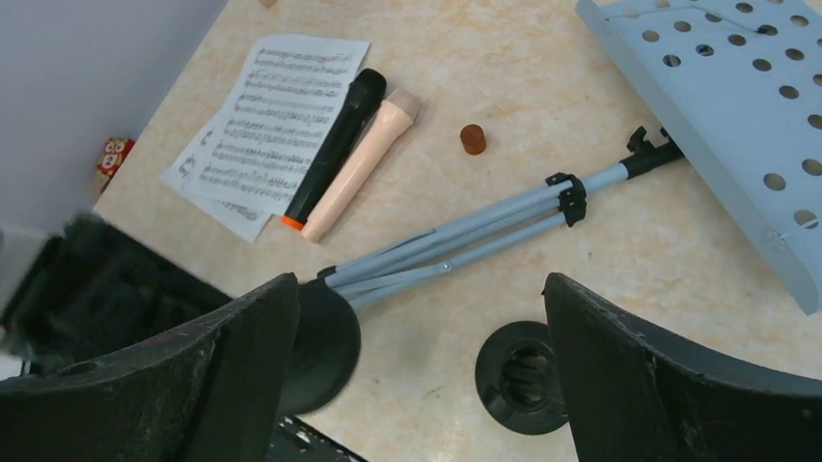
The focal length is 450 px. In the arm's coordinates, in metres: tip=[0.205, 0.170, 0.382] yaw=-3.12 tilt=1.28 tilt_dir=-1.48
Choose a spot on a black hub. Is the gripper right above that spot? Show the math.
Black hub: pixel (516, 373)
Going straight down, the gripper lands at: (506, 365)
Offset right in the picture ≈ 0.009 m
Offset up in the picture ≈ -0.008 m
Picture right, in the arm's axes = (cos(yaw), sin(yaw)) = (cos(-3.12), sin(-3.12)) = (-1.000, -0.022)
Picture up, in the arm's axes = (-sin(yaw), cos(yaw)) = (0.022, -1.000)
Move = offset right · picture right + offset up · picture up = 0.009 · (-1.000, -0.022) + (-0.008) · (0.022, -1.000) = (-0.009, 0.008) m
New position = tip + move = (0.205, 0.170) + (-0.009, 0.008) = (0.196, 0.178) m
Distance to move = √((-0.009)² + 0.008²) = 0.012 m
Lined up (within 0.02 m)? 0.012 < 0.02, so yes
